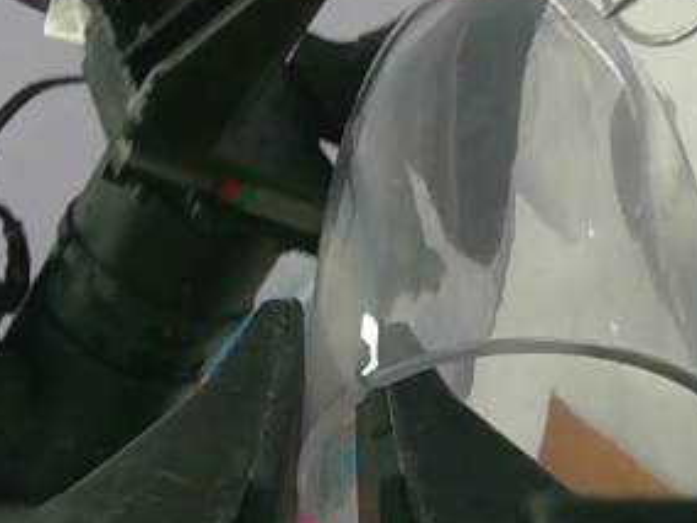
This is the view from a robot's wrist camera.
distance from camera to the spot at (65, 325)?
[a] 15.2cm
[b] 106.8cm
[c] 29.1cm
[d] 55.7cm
[c]

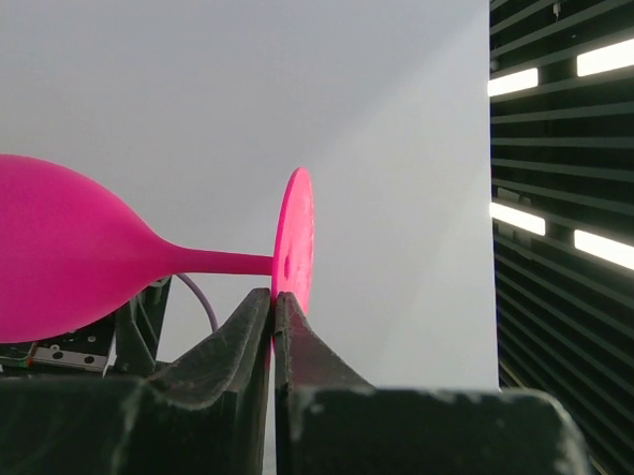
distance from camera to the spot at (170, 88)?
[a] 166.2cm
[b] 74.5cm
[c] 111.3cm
[b]

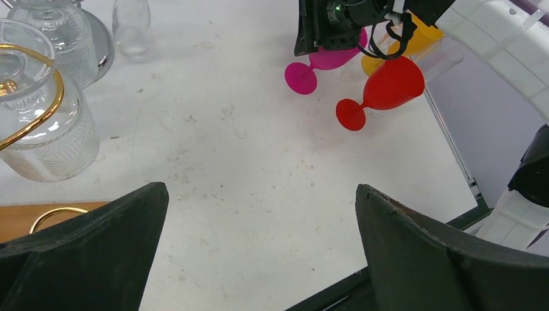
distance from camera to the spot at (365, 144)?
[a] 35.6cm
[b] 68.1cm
[b]

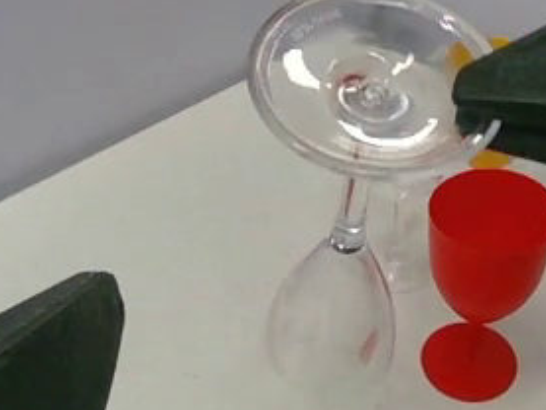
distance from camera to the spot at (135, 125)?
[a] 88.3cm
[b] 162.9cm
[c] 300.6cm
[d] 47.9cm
[a]

